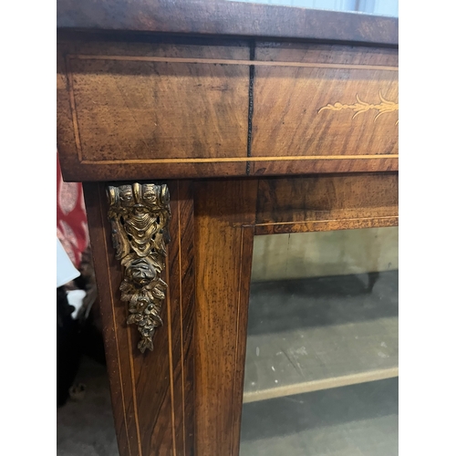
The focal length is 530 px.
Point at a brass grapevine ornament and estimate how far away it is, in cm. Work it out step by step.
Position in the image: (140, 251)
Edge pixels: (137, 183), (150, 349)
Apparent span = sqrt((150 - 137)^2 + (349 - 183)^2) = 167 px
Actual span: about 14.5 cm
Depth = focal length * actual span / apparent span = 530 * 14.5 / 167 = 46.0 cm
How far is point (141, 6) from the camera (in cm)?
40.2
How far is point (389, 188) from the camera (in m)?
0.516
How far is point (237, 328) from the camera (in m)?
0.530
